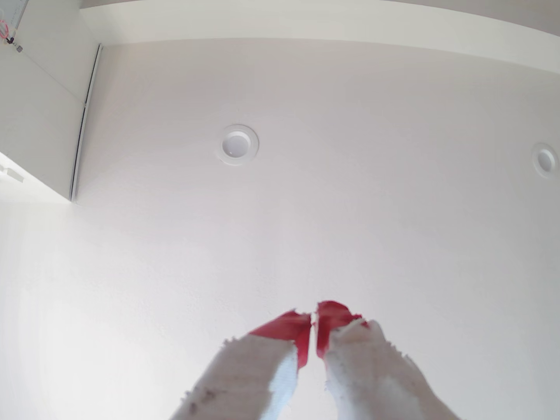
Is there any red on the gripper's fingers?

Yes, there is red at the tips of the fingers.

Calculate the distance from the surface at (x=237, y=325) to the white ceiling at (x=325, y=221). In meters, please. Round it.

0.22

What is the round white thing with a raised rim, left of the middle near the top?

It looks like a recessed ceiling light.

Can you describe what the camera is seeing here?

The camera is looking up at a plain, pale ceiling with two round fittings set into it. A white boxy shape with a dark edge juts in at the upper left, and two gripper fingers with red tips and whitish, ragged-edged coverings reach in from the bottom.

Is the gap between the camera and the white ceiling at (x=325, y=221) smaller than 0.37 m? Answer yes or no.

no

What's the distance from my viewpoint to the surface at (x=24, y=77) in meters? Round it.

0.65

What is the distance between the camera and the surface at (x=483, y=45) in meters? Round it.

0.81

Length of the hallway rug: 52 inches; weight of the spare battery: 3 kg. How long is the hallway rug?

52 inches

